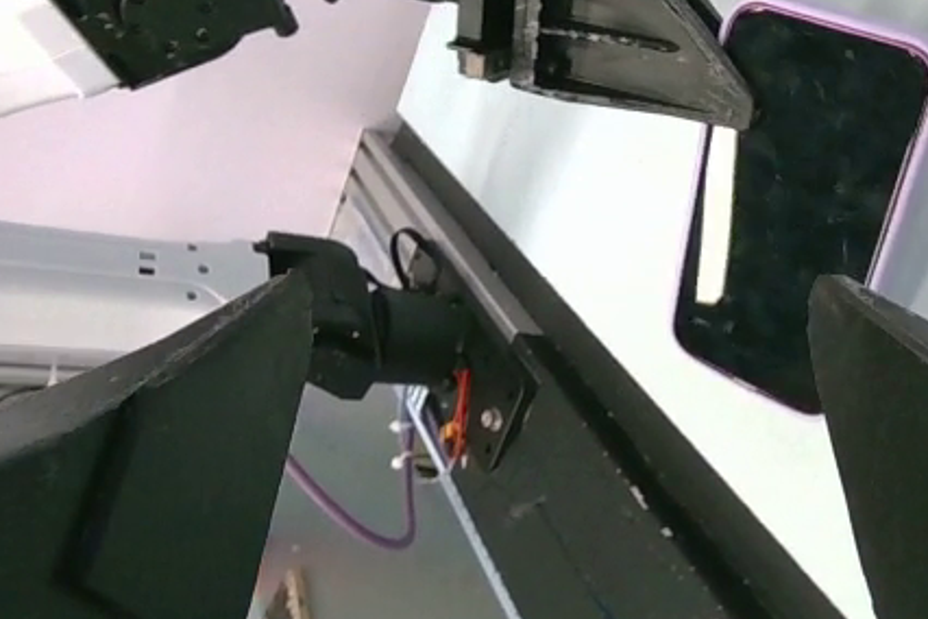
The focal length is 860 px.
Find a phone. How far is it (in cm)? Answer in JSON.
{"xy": [802, 195], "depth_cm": 28.8}
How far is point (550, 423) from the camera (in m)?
0.489
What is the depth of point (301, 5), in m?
0.755
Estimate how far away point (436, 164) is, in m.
0.715
